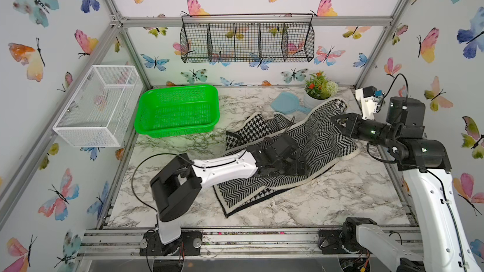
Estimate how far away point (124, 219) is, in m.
0.807
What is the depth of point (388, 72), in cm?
101.9
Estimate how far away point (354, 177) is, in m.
0.908
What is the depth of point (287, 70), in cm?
120.2
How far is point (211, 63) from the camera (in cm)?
116.2
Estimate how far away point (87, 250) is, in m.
0.745
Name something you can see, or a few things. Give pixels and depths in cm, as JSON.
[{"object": "green plastic basket", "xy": [164, 111], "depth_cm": 112.3}, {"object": "white wire mesh basket", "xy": [107, 97], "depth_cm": 92.2}]
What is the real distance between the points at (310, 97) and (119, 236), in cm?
94.5
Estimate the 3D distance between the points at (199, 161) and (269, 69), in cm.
81.6
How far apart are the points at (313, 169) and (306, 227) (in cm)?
20.8
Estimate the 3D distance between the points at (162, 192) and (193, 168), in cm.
8.8
